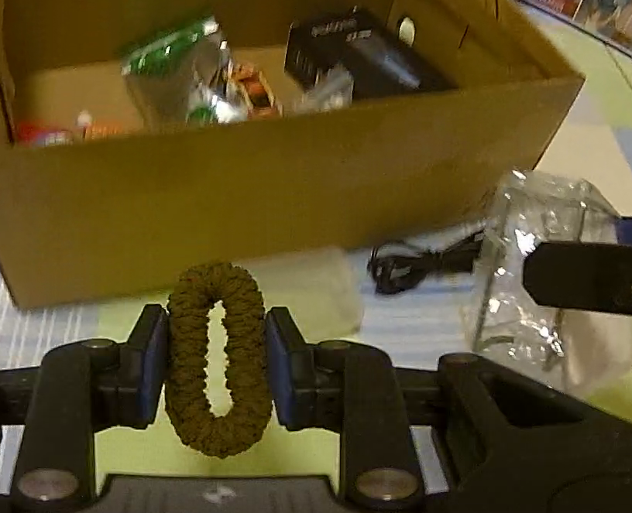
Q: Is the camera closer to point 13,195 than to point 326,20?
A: yes
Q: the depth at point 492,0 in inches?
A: 13.9 in
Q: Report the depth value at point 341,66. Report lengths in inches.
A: 15.6 in
